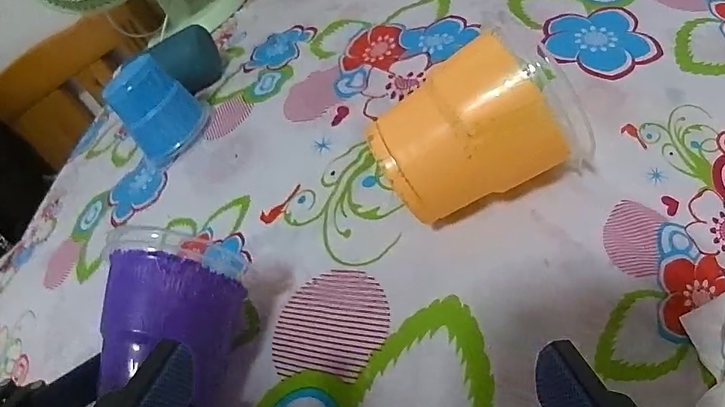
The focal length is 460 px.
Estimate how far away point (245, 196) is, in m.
0.290
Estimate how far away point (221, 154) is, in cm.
33.7
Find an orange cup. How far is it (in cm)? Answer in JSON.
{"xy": [489, 120], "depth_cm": 16.7}
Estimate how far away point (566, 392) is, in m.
0.092
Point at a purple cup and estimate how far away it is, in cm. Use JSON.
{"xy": [174, 289], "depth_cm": 17.0}
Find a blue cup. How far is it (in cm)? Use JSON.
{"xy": [158, 110], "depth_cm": 33.4}
